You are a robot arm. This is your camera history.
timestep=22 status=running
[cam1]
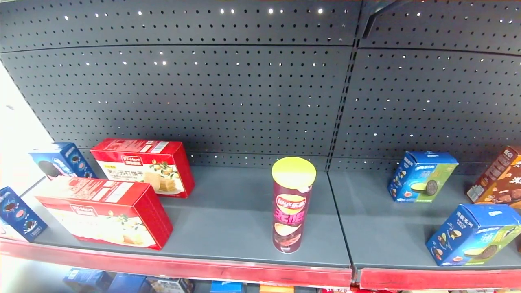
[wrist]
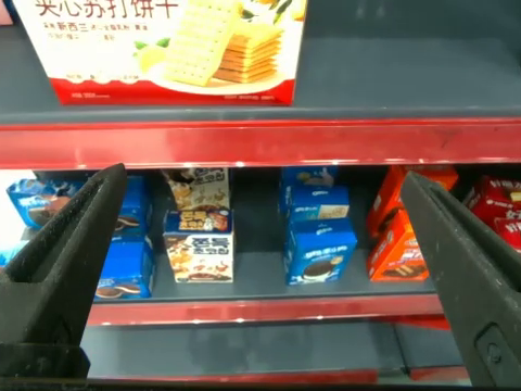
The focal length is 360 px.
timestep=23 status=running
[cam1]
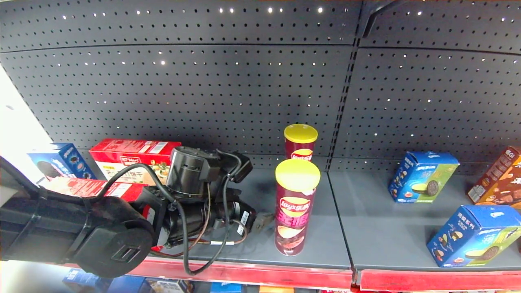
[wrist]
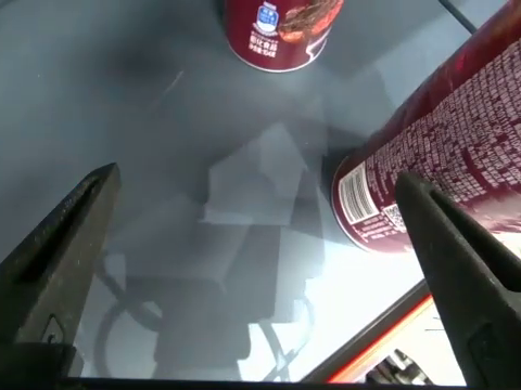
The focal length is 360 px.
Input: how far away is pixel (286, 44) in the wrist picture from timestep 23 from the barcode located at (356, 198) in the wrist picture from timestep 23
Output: roughly 9.8cm
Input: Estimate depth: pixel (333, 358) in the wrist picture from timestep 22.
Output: I'd estimate 89.4cm.
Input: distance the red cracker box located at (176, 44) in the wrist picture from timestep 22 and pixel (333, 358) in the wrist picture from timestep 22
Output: Around 84.8cm, point to point.
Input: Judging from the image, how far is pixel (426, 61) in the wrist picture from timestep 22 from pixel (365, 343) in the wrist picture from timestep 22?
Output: Best guess: 75.1cm.
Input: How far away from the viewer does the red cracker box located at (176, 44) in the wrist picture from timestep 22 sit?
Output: Roughly 27.0cm.
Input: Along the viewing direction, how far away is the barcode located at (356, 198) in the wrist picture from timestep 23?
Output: Its depth is about 17.6cm.
